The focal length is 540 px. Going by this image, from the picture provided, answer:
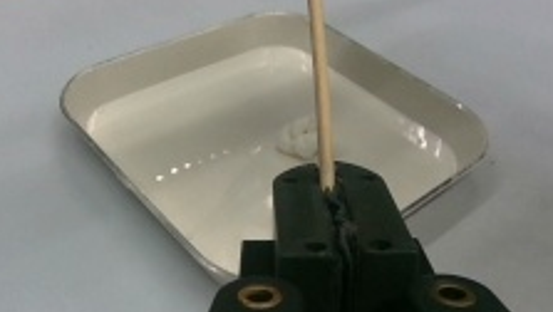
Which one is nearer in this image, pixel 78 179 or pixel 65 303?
pixel 65 303

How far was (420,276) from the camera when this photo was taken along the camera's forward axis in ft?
0.253

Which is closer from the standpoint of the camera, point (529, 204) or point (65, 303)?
point (65, 303)

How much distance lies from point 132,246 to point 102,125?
0.238 feet

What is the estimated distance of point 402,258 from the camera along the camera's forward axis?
0.248 feet

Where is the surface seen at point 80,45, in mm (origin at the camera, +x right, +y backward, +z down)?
(-108, -299, -61)

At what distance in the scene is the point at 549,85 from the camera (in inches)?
12.33

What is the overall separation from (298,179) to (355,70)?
0.629ft

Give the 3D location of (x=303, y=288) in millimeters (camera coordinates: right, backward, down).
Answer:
(4, -77, 19)

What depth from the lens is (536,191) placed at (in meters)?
0.243

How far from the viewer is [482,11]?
0.380 metres

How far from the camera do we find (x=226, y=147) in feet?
0.797

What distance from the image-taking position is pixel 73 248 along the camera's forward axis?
19.5 cm

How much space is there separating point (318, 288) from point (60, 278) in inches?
5.41

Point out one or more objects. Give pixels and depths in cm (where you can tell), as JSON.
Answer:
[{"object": "thin wooden stick", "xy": [313, 33]}, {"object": "shallow white tray", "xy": [182, 132], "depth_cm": 24.8}]

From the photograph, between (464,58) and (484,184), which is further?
(464,58)

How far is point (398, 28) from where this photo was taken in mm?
347

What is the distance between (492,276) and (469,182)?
0.053 metres
